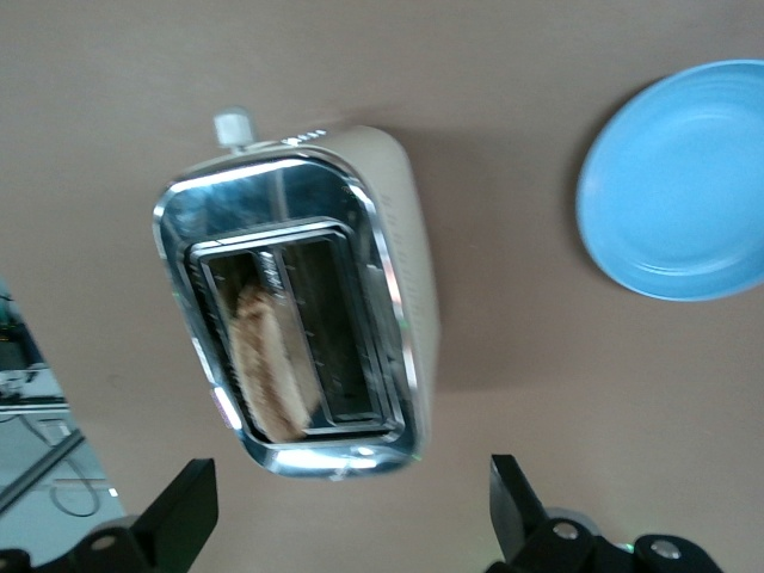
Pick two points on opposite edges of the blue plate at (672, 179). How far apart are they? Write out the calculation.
Physical span: about 19.3 cm
Opposite edges: (670, 76), (670, 299)
Span in the image = 299 - 76 = 223 px
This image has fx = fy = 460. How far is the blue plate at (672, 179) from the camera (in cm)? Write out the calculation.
Depth = focal length * physical span / span in the image = 460 * 19.3 / 223 = 39.8 cm
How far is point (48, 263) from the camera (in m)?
0.540
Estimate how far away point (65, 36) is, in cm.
43.4
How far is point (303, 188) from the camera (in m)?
0.268
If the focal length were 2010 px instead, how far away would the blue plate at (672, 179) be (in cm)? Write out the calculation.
Depth = focal length * physical span / span in the image = 2010 * 19.3 / 223 = 174.0 cm
